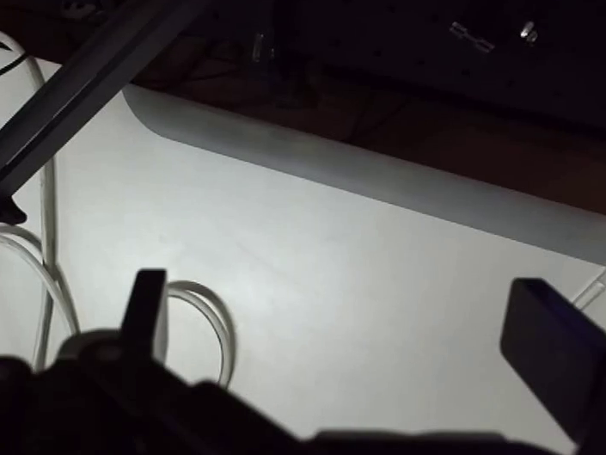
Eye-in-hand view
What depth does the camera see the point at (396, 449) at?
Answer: 9.7 cm.
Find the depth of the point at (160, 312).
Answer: I'd say 13.7 cm.
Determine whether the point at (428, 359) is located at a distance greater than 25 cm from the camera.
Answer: yes
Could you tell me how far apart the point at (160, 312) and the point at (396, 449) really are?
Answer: ~6.2 cm
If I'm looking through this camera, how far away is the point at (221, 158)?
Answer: That's 51.4 cm.
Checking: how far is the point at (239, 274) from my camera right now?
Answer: Depth: 52.4 cm.
